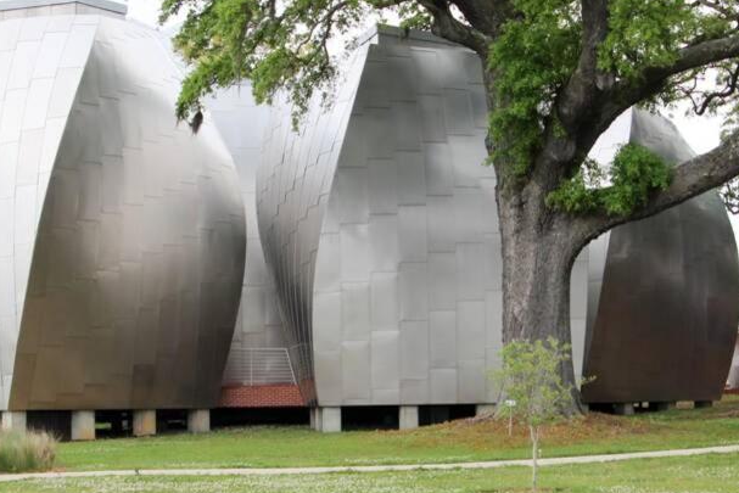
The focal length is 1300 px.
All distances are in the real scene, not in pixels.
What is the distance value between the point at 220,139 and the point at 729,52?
61.0 ft

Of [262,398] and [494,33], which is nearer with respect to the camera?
[494,33]

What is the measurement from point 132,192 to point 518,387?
22.4m

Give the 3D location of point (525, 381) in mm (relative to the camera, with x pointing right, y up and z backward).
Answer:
(2394, -2076, -19838)

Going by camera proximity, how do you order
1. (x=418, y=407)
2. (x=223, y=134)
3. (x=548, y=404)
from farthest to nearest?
(x=223, y=134) → (x=418, y=407) → (x=548, y=404)

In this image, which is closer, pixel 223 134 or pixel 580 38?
pixel 580 38

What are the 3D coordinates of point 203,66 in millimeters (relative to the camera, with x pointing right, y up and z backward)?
(-3711, 4040, -29474)

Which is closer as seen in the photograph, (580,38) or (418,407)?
(580,38)

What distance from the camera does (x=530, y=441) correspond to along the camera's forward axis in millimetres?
27228

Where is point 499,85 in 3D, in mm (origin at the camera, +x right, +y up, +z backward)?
(2959, 3645, -29532)

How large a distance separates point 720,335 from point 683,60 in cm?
1673

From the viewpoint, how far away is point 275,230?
41.5 metres

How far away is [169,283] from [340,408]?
647cm

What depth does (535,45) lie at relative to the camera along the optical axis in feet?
95.4

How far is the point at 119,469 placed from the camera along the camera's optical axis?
2594 cm

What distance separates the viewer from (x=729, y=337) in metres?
44.3

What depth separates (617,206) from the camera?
29.4 metres

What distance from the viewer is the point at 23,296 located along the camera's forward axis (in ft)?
121

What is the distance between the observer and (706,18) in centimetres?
3744

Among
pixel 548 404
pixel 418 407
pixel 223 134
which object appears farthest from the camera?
pixel 223 134

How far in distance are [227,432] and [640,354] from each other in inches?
523

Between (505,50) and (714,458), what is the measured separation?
1051 centimetres

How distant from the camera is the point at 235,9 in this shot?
2819 cm
